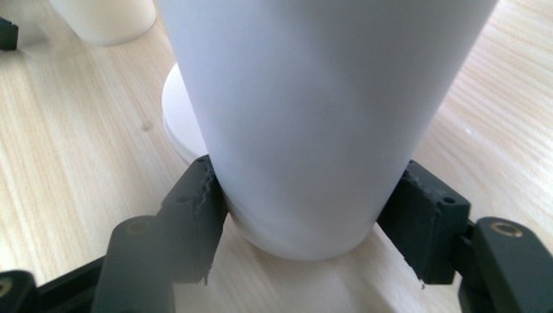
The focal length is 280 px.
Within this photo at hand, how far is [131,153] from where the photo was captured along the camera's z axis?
0.454 ft

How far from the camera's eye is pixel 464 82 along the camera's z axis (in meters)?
0.161

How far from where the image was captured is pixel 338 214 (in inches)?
2.73

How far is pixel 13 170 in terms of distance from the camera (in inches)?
5.29

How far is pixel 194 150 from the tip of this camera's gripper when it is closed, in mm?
48

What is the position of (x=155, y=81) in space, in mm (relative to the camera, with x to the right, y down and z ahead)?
(-70, -44, 165)

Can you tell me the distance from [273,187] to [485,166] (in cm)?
12.1

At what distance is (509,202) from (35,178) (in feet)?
0.703

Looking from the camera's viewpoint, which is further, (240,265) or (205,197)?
(240,265)

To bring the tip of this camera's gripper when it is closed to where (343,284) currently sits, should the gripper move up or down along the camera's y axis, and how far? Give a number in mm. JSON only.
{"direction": "down", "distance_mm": 42}

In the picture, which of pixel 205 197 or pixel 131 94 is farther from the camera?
pixel 131 94

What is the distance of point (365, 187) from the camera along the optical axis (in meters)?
0.063

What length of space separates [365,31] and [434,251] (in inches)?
2.34

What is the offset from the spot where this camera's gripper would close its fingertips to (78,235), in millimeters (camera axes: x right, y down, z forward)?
(-91, 26, 5)

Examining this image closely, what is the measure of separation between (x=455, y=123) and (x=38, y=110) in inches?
8.81

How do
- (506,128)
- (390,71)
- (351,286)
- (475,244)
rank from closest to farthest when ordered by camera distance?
1. (390,71)
2. (475,244)
3. (351,286)
4. (506,128)

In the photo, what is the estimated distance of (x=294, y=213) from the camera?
0.224ft

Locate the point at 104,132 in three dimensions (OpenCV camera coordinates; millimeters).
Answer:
(-89, -12, 146)

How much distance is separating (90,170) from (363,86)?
13.8cm

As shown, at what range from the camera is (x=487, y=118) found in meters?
0.147

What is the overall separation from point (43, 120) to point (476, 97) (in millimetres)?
235

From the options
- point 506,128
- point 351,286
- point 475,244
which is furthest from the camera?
point 506,128

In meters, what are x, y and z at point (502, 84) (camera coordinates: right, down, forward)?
(0.129, -0.041, 0.160)

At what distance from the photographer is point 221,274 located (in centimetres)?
10.8

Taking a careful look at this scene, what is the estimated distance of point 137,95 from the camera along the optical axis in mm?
159

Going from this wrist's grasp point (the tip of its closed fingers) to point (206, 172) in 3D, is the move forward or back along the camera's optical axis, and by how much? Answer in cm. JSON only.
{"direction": "back", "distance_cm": 3.0}
